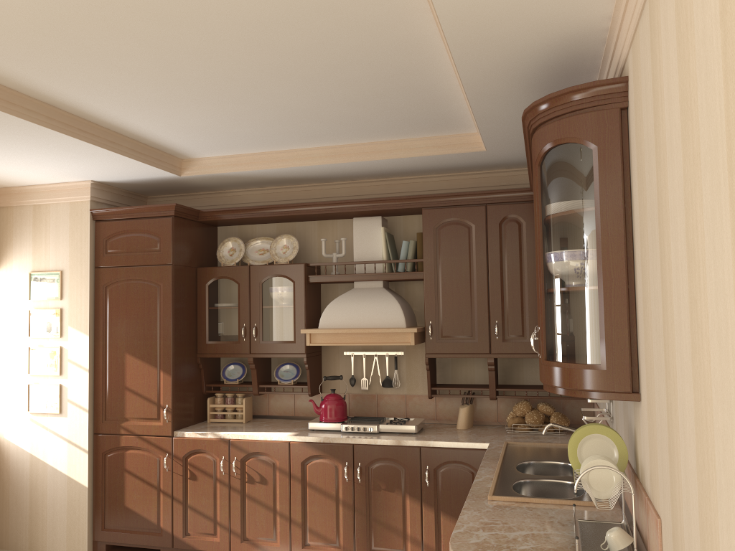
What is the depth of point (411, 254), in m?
4.172
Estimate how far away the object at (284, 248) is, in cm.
439.4
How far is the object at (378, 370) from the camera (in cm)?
434.2
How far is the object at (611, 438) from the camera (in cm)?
216.3
